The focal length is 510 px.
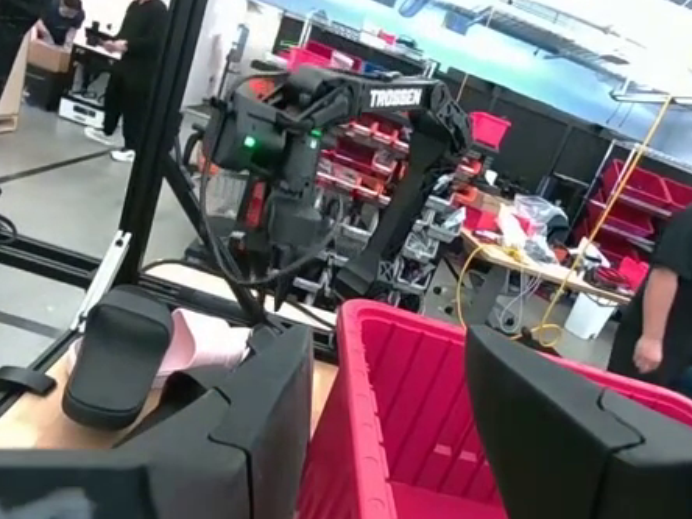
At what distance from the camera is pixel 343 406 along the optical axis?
1.226 feet

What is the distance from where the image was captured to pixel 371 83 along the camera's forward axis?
587mm

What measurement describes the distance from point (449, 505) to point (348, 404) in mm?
317

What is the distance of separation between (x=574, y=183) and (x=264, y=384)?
5025mm

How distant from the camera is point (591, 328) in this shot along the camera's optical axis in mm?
3585

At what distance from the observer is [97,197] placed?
10.863ft

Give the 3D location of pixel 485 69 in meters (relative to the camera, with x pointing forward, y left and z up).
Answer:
(4.708, -1.300, 1.775)

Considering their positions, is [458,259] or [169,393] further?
[458,259]

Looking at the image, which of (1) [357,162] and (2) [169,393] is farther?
(1) [357,162]

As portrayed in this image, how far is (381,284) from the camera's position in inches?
29.98

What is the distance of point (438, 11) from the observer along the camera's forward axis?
4622 millimetres

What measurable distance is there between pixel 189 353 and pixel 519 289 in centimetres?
268.7

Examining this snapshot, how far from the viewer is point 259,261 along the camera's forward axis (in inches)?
22.67

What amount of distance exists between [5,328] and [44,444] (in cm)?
161.9

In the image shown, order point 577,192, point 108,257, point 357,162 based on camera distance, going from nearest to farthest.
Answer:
point 108,257
point 357,162
point 577,192

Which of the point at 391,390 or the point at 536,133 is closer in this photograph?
the point at 391,390

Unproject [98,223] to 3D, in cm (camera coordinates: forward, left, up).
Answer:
(291.6, 144.6, 20.9)

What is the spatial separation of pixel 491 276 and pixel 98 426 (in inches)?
107.60

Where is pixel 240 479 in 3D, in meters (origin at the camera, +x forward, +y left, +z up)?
(0.055, 0.012, -0.024)

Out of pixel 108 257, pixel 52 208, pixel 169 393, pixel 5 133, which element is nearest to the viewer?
pixel 169 393

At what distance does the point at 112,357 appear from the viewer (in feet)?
1.75

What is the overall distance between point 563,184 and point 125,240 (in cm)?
458.5

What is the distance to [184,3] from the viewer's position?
2.044 feet
